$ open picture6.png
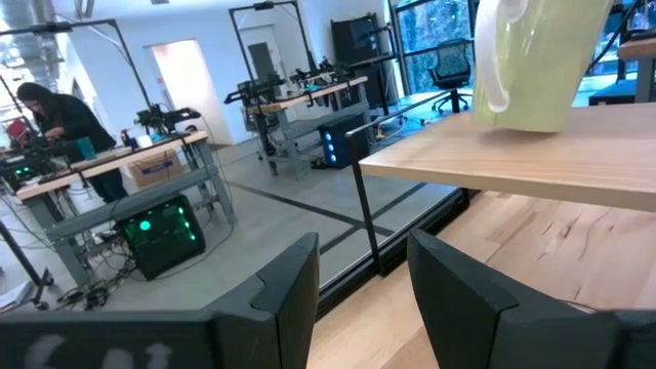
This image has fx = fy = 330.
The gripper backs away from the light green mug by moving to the left.
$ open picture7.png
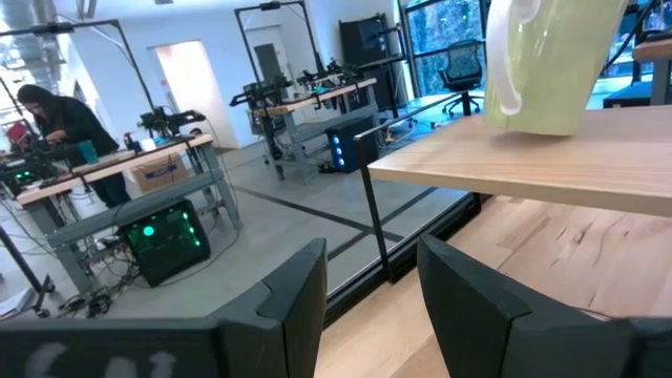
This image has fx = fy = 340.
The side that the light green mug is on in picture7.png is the right.
